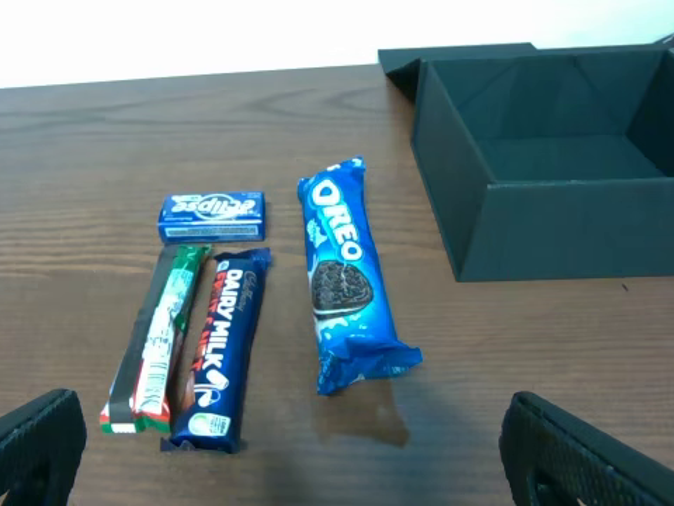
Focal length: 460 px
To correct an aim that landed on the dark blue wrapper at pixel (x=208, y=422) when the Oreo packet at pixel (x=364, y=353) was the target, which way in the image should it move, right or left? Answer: right
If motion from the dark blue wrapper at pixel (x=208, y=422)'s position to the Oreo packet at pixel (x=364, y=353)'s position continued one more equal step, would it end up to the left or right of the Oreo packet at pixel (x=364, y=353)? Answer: right
